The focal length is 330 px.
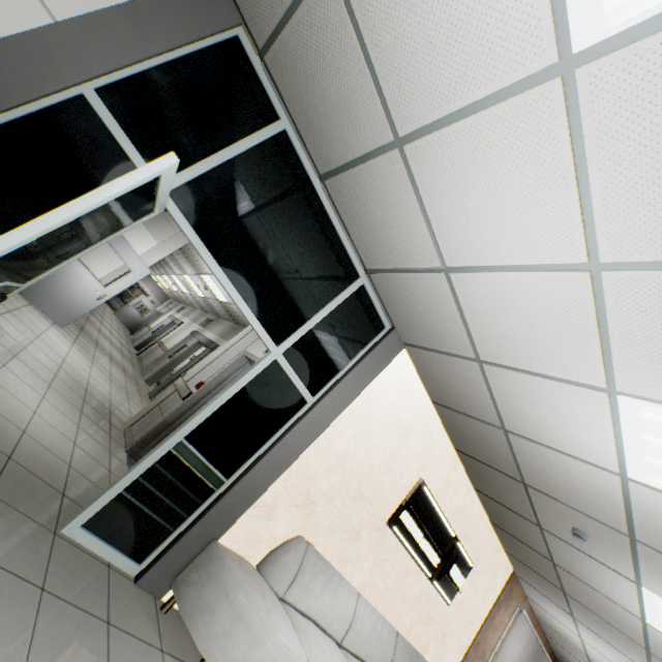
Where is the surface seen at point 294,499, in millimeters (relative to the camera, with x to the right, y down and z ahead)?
(-376, 1722, 3391)

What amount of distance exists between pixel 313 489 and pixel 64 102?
3750mm

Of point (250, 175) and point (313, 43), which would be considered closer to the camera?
point (313, 43)

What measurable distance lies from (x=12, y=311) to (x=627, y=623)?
970 centimetres

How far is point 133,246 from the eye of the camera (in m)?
7.39

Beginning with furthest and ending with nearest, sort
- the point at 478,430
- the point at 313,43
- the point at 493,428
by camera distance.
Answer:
the point at 478,430 → the point at 493,428 → the point at 313,43

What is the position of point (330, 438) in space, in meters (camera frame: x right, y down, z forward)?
(-0.01, 1.14, 3.54)

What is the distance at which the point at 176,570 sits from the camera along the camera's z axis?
2793 mm

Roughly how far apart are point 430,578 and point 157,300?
79.5 ft

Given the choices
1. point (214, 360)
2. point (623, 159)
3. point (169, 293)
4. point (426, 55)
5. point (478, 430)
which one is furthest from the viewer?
point (169, 293)

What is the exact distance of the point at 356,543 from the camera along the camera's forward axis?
13.1ft

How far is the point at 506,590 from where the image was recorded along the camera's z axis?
6383 mm

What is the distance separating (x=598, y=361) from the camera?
2.20 metres

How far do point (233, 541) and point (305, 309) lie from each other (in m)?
2.27

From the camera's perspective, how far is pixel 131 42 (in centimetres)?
219

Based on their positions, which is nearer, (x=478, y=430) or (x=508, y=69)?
(x=508, y=69)

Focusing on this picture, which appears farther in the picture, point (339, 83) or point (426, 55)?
point (339, 83)

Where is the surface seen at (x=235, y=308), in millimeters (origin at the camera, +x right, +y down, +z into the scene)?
(-2766, -643, 9570)

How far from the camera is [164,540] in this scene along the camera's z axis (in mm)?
2801

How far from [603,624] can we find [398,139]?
727 cm

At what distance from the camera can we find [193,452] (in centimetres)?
283

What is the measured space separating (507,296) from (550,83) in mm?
1284

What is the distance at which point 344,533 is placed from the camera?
3852 mm
